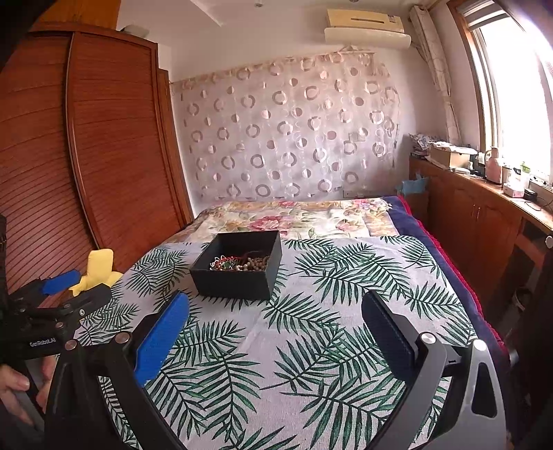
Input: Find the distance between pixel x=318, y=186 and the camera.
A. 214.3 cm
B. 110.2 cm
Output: A.
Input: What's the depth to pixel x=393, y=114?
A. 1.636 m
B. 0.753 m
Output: A.
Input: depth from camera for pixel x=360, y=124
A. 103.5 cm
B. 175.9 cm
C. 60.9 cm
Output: B.
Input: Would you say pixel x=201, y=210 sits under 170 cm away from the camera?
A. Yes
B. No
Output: B.
